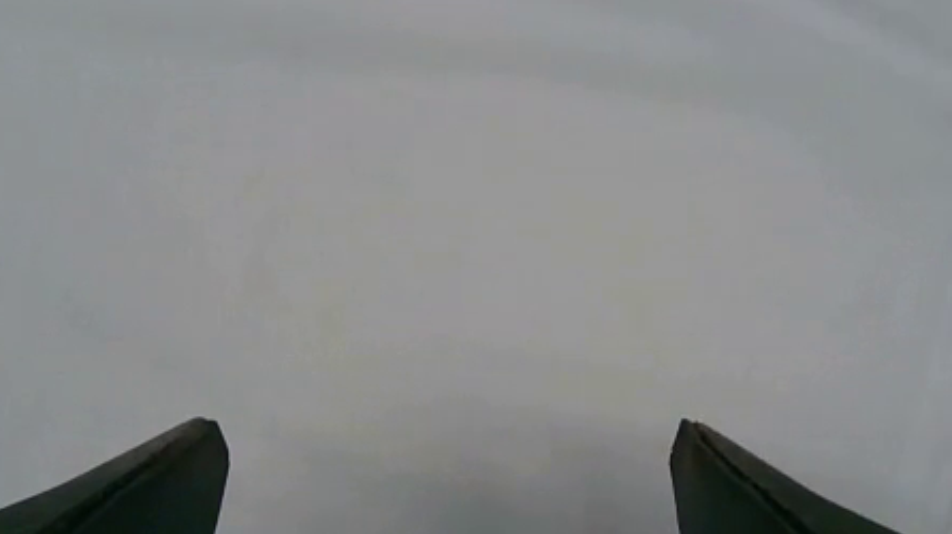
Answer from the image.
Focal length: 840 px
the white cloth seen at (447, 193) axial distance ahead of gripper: 13.4cm
